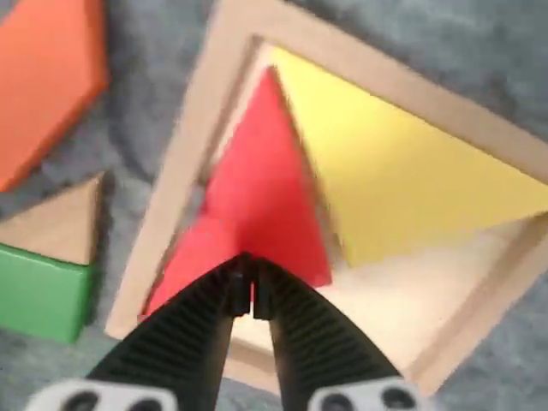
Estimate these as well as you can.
- How far is the square wooden tray near <184, 172> from me, looking through this camera?
- 11.0 cm.
- What is the depth value of the red triangle near <257, 197>?
- 11.9 cm.
- Please give distance of the square wooden tray near <184, 172> from the red triangle near <257, 197>.
- 2.3 cm.
